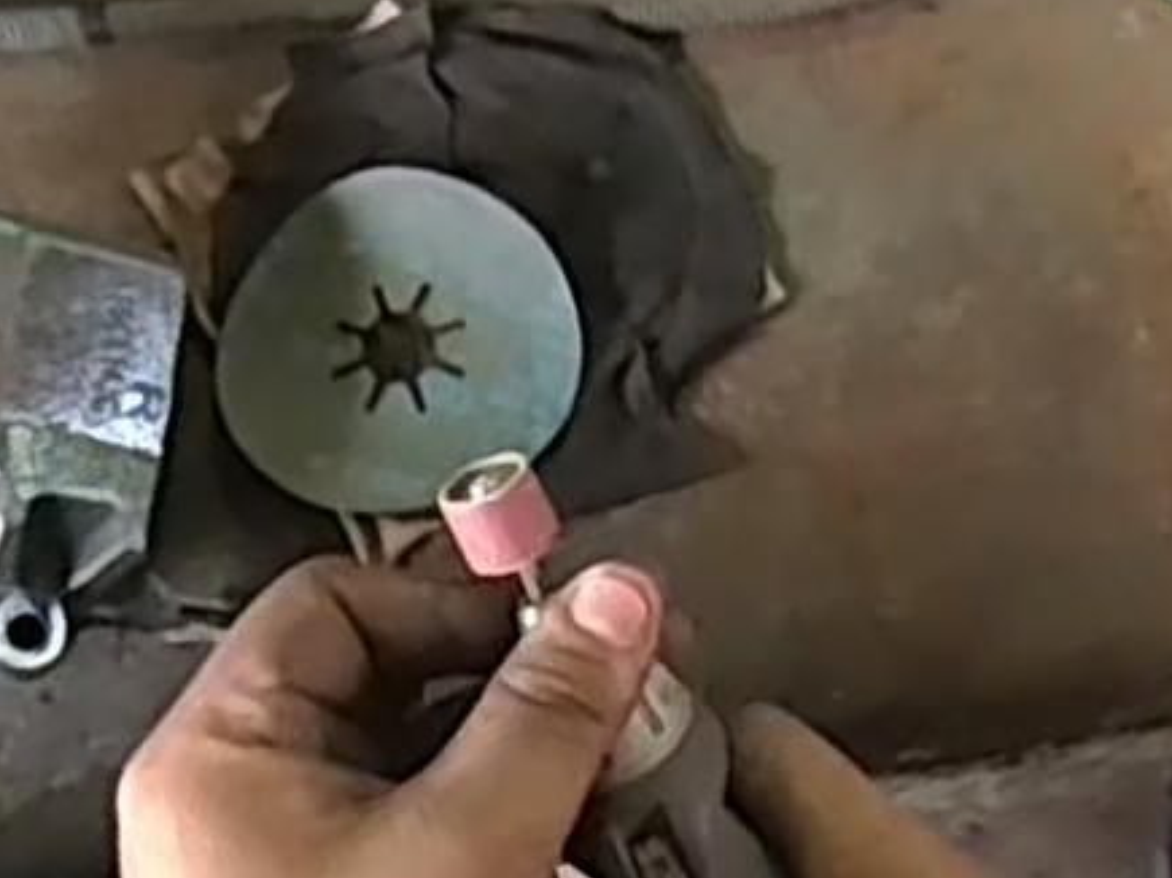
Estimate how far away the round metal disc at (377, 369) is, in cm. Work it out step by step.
Edge pixels: (214, 346), (584, 346)
True size ≈ 11.3 cm
Size in pixels = 584 - 214 = 370 px
Focal length ≈ 1980 px
Depth = focal length · true size / size in pixels = 1980 · 11.3 / 370 = 60.5 cm
